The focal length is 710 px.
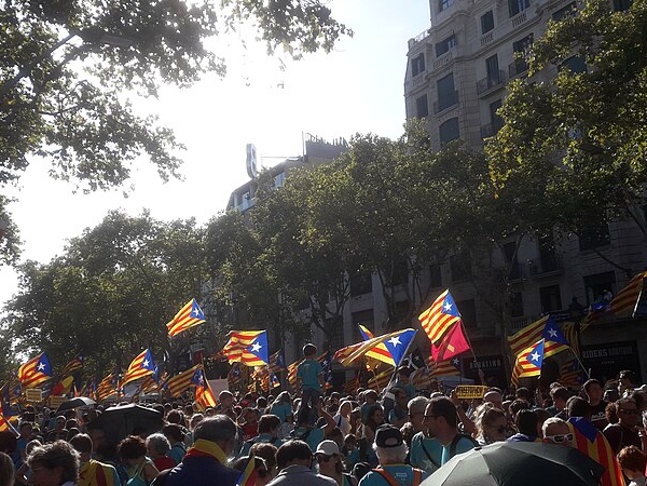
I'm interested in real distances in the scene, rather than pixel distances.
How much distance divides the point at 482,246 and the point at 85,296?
28.6 m

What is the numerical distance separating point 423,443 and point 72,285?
4697 cm

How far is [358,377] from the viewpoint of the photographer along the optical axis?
737 inches

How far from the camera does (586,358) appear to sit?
32.0 meters

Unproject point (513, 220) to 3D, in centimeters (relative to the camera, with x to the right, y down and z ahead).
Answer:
(771, -89, 2867)

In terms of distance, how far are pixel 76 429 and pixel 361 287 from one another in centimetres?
3548

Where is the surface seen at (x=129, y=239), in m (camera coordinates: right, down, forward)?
(-14.05, -0.27, 52.22)

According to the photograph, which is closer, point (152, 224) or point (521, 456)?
point (521, 456)

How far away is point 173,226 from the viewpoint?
4927 centimetres

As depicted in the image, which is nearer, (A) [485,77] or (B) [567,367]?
(B) [567,367]

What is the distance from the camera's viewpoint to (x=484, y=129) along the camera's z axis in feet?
124

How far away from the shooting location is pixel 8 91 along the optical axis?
11.4 m

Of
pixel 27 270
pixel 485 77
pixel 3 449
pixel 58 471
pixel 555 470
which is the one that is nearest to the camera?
pixel 555 470

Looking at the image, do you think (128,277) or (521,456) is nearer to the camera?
(521,456)

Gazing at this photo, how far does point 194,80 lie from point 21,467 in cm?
679

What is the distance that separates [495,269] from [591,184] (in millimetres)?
10661

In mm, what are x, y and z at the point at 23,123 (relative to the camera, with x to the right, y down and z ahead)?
(-5887, -2337, 14159)

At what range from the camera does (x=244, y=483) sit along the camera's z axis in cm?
609

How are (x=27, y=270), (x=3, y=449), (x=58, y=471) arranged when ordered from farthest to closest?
(x=27, y=270) → (x=3, y=449) → (x=58, y=471)

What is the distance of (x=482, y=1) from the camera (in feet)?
129

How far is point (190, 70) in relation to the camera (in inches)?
469

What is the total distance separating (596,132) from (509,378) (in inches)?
657

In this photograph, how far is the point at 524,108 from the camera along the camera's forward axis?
16.2 m
